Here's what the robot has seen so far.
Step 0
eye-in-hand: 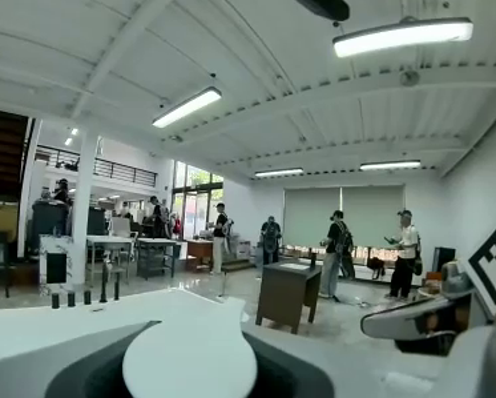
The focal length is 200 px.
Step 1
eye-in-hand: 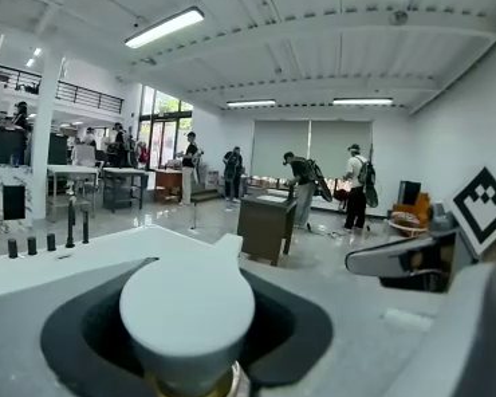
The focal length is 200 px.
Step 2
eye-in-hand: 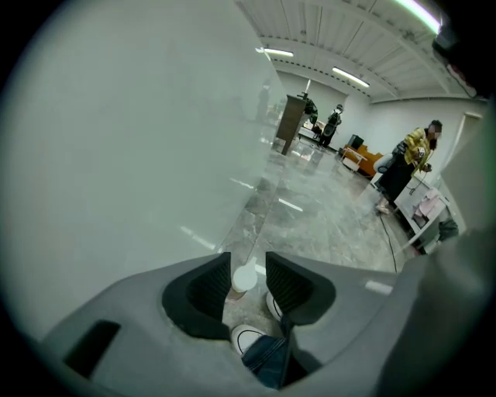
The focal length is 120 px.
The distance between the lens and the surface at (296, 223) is 0.64 meters.
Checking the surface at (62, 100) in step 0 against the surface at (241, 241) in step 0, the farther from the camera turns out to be the surface at (241, 241) in step 0.
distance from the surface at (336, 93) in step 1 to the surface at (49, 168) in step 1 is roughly 5.76 meters
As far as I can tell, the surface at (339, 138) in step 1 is 5.53 meters from the camera.
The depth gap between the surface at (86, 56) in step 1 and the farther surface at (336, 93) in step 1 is 2.28 meters.
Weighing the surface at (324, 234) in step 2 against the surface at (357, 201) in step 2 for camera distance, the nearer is the surface at (324, 234) in step 2.
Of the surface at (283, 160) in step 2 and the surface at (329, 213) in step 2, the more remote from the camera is the surface at (283, 160) in step 2.
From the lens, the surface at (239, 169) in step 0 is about 5.35 meters away.
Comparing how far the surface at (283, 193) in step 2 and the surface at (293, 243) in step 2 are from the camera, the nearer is the surface at (293, 243) in step 2.
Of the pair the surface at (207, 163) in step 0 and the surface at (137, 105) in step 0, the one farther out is the surface at (207, 163) in step 0.
